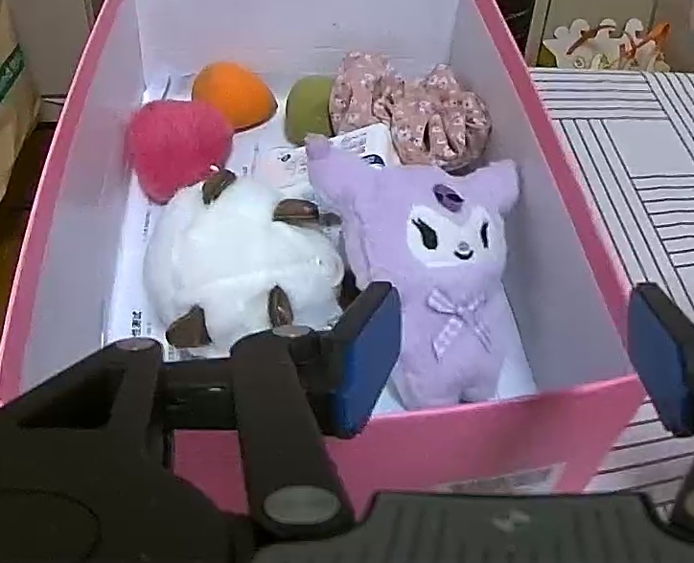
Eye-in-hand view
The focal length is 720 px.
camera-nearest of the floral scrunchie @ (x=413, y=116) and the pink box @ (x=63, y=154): the pink box
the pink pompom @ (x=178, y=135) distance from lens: 37.4 centimeters
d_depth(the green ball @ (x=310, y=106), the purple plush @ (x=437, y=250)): 12.8 centimeters
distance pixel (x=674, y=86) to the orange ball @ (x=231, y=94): 32.8 centimeters
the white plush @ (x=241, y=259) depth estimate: 27.7 centimeters
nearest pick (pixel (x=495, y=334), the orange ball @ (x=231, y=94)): pixel (x=495, y=334)
